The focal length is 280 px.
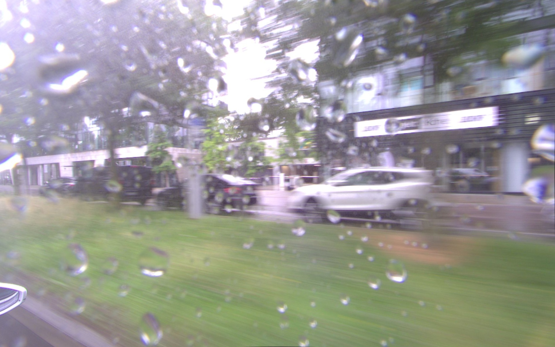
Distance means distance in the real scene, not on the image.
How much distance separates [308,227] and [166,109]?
19.8 feet

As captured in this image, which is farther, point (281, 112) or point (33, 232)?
point (33, 232)

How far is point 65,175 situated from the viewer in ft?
136

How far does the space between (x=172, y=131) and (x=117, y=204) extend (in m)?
3.42

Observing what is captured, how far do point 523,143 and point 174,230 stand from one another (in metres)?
17.0

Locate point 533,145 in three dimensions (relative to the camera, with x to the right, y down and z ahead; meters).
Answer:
(12.72, -1.58, 14.14)

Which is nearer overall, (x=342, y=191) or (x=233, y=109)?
(x=233, y=109)

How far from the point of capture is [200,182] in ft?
29.3

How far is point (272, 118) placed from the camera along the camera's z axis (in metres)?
6.18

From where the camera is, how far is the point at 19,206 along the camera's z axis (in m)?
10.5

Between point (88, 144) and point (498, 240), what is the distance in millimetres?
44794

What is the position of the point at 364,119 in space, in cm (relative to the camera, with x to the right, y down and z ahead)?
(564, -372, 1852)

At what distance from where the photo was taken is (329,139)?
19.9 meters

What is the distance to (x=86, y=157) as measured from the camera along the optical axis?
125 ft

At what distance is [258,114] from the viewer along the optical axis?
5.97 metres

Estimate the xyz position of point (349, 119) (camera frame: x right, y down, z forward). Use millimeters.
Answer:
(4810, -3820, 19056)

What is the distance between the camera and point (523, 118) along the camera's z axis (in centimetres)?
1409

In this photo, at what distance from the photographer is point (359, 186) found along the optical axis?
7676mm

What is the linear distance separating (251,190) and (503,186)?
13.7 m

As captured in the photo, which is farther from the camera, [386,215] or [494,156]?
[494,156]

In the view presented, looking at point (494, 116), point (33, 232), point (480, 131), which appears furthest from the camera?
point (480, 131)

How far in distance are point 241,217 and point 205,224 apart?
1.03 meters

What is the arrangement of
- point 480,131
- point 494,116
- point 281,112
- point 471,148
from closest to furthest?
1. point 281,112
2. point 494,116
3. point 480,131
4. point 471,148
